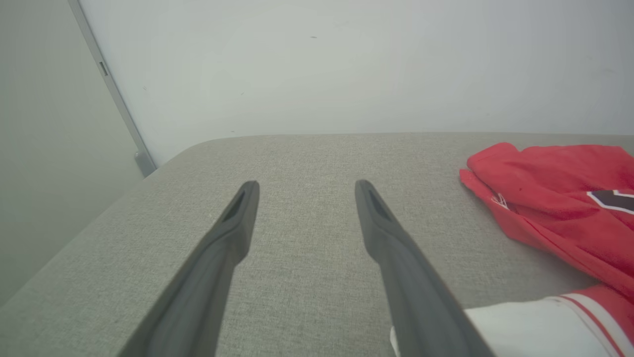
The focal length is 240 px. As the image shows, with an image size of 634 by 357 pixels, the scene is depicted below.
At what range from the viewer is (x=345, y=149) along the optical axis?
406mm

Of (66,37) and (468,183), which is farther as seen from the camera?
(66,37)

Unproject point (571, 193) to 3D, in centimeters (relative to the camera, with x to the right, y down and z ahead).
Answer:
(23.7, 2.2, 21.1)

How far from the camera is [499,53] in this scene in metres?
0.515

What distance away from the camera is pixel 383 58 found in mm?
558

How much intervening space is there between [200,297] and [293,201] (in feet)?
0.775

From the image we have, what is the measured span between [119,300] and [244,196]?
0.221m

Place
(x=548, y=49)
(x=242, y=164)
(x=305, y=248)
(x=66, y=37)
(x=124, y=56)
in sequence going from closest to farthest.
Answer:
1. (x=305, y=248)
2. (x=242, y=164)
3. (x=548, y=49)
4. (x=66, y=37)
5. (x=124, y=56)

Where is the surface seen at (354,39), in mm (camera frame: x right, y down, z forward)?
(91, -295, 548)

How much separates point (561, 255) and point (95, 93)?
955 mm

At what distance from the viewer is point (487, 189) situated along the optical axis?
0.259 meters

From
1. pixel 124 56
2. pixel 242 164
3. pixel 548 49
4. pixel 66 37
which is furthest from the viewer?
pixel 124 56

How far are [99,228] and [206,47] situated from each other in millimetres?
489

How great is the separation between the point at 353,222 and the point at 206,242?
200 millimetres

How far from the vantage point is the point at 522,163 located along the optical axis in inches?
9.91

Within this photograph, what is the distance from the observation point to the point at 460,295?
0.603 ft

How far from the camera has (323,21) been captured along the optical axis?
21.19 inches

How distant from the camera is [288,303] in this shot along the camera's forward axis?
0.195m

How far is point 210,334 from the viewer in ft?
0.200

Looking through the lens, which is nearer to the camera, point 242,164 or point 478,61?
point 242,164

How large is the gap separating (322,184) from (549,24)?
1.954 ft

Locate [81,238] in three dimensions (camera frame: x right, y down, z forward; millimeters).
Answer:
(-300, 89, 298)
